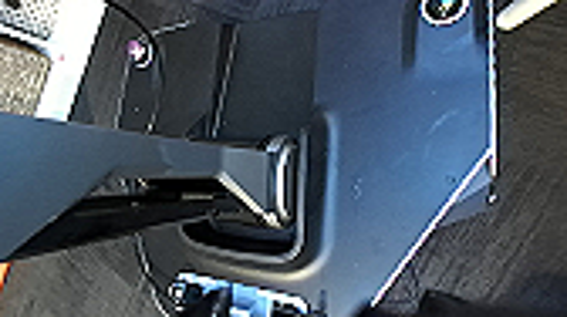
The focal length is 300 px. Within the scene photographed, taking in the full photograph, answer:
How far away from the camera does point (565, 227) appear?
44.5 cm

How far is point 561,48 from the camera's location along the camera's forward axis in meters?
0.430

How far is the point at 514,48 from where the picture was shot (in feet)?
1.480

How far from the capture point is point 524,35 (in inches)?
17.53

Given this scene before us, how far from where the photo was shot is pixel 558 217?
449 millimetres

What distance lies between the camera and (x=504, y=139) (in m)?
0.469

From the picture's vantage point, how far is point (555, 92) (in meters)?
0.436

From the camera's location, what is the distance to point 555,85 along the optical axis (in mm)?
435

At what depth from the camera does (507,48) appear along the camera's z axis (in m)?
0.454
